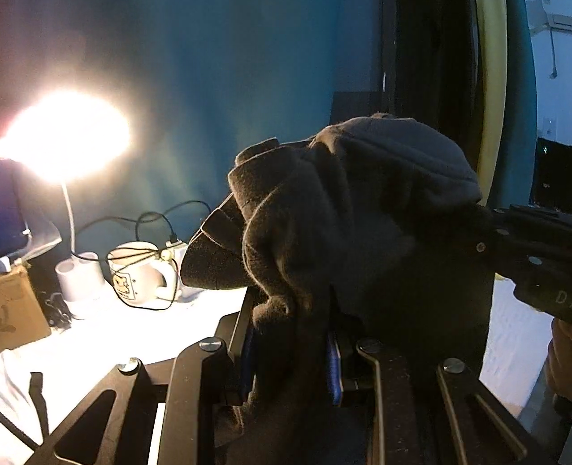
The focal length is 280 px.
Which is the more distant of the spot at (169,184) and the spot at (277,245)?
My answer is the spot at (169,184).

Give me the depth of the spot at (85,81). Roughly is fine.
Looks like 29cm.

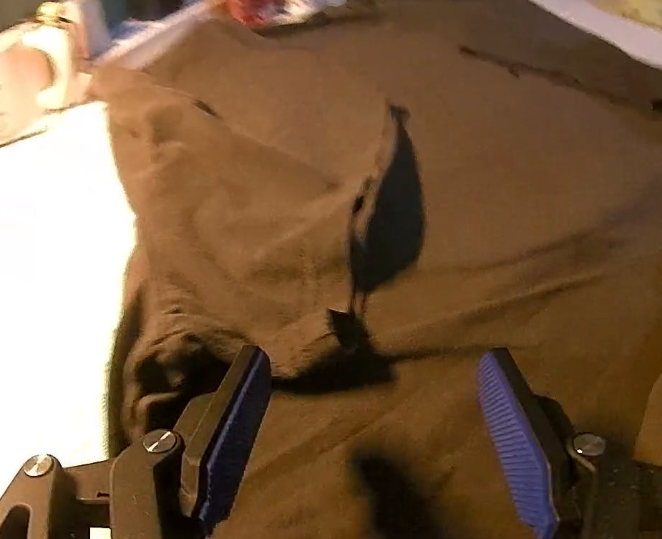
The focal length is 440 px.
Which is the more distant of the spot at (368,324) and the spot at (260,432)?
My answer is the spot at (368,324).

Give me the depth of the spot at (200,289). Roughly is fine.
Looks like 18cm.

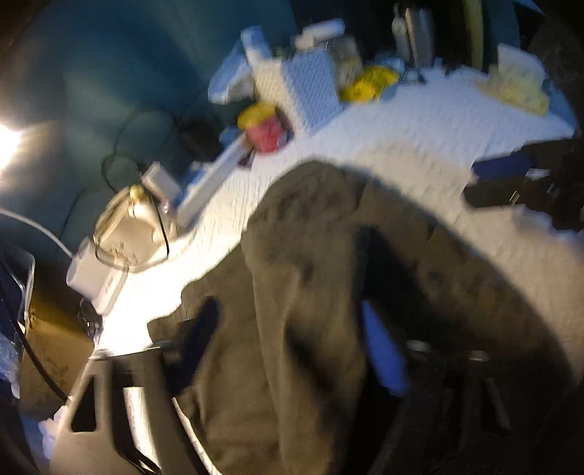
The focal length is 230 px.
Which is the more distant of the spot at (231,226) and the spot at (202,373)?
My answer is the spot at (231,226).

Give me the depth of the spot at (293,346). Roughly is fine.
Looks like 11cm.

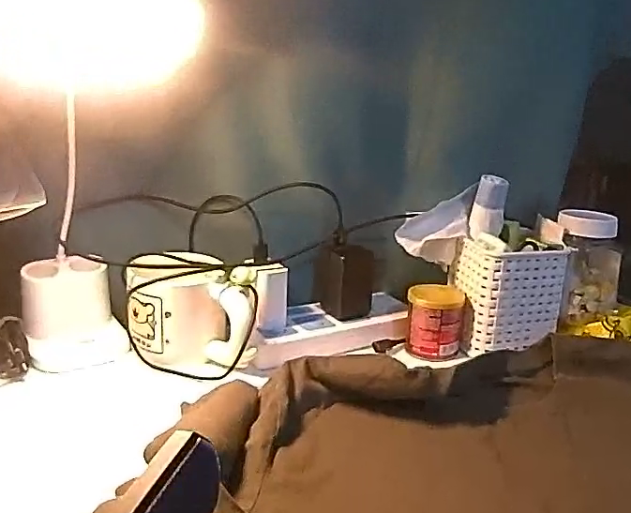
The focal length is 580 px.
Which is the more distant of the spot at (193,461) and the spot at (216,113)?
My answer is the spot at (216,113).

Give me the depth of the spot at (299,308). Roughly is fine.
Looks like 59cm.

